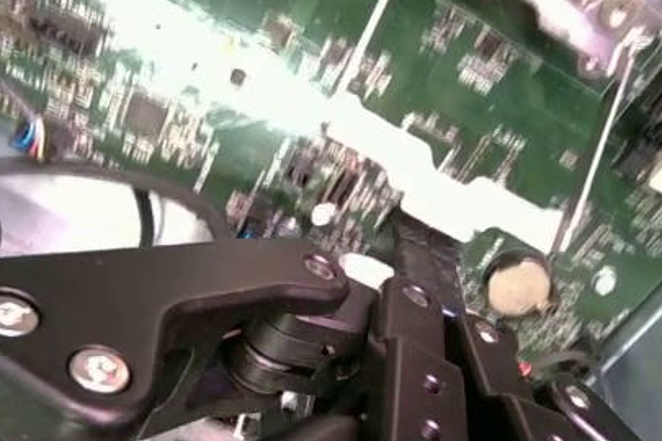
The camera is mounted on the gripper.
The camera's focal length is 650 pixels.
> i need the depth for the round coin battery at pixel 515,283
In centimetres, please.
20.2 centimetres
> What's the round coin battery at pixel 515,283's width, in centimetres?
2.2 centimetres
